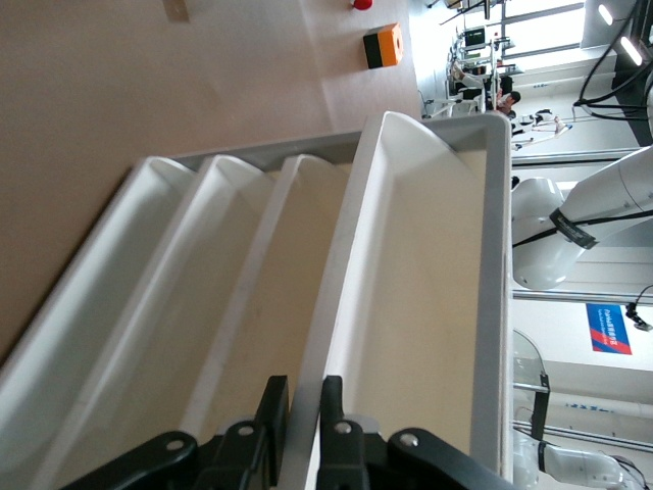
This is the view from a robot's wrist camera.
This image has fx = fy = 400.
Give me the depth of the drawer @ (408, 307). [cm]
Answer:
About 21.7 cm.
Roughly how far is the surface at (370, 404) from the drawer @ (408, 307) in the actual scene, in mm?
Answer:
56 mm
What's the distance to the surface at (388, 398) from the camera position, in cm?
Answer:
The camera is 19.5 cm from the surface at (388, 398).
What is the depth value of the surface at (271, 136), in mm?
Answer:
Close to 528 mm.
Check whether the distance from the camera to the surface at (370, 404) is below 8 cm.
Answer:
no
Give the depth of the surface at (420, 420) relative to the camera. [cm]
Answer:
The surface at (420, 420) sits about 19.2 cm away.
